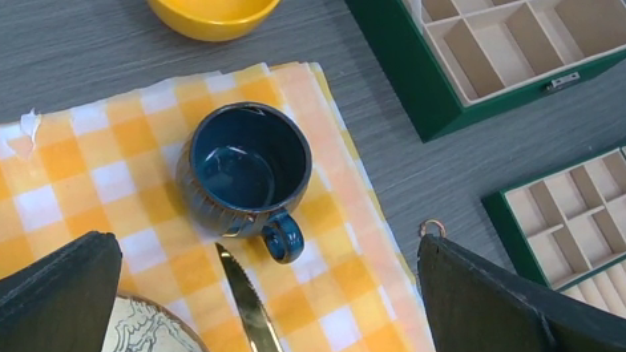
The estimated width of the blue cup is three inches.
